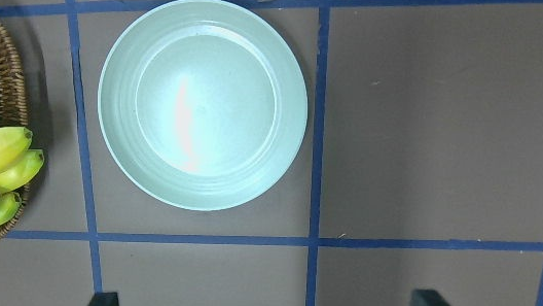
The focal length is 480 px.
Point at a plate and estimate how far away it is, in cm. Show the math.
Position in the image: (204, 101)
Edge pixels: (98, 104), (306, 104)
Apparent size = 306 - 98 = 208 px
True size ≈ 19.8 cm
Distance from the camera = focal length * true size / apparent size = 480 * 19.8 / 208 = 45.7 cm
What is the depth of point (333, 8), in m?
0.438
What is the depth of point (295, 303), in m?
0.529
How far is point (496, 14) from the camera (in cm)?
42.7
